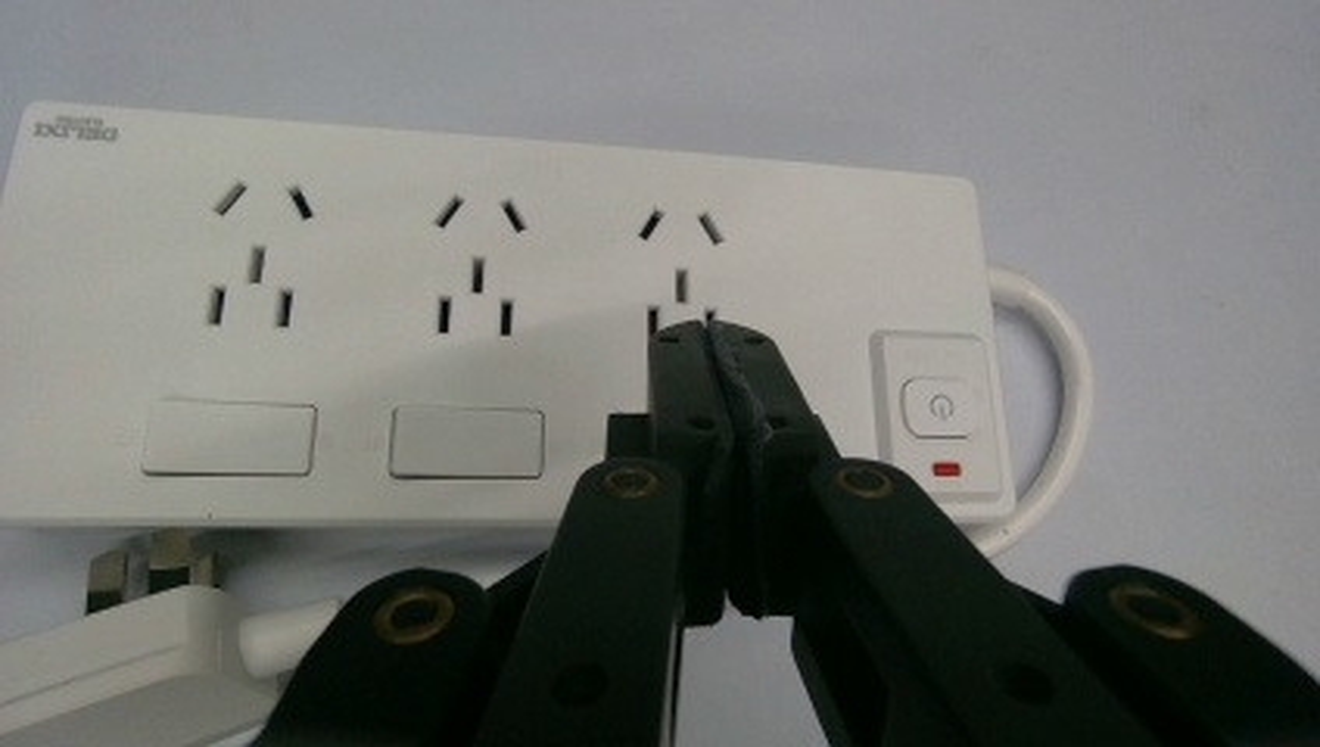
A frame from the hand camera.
1. If the power strip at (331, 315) were mistakenly moved to exactly where the power button at (941, 409) is, would it shift to the left or right?
Right
2. So that the arms' paths don't cross, which object should the right-hand arm in the image handle, the power strip or the power button at (941, 409)?
The power button
